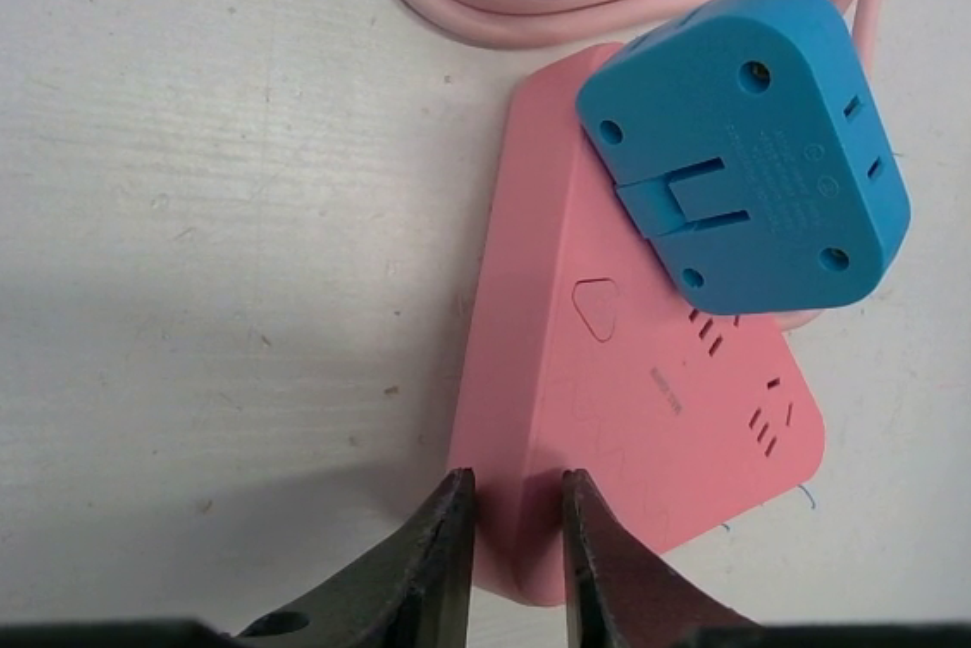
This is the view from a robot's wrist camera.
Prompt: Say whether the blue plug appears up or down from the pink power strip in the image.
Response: up

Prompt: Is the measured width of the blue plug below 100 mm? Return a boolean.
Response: true

